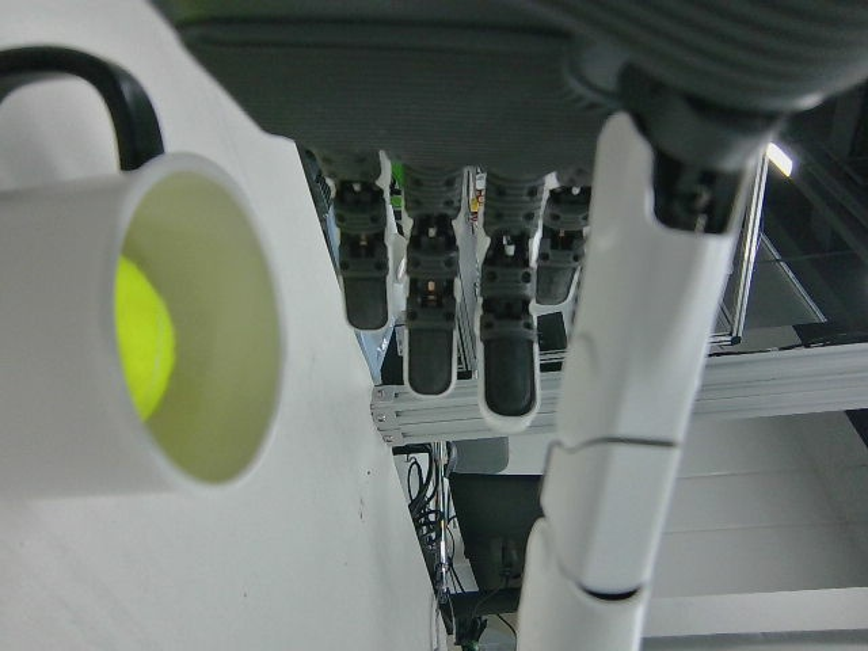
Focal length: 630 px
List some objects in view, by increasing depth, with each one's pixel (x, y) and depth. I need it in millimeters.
- white mug: [69, 425]; 129 mm
- yellow tennis ball: [145, 332]; 160 mm

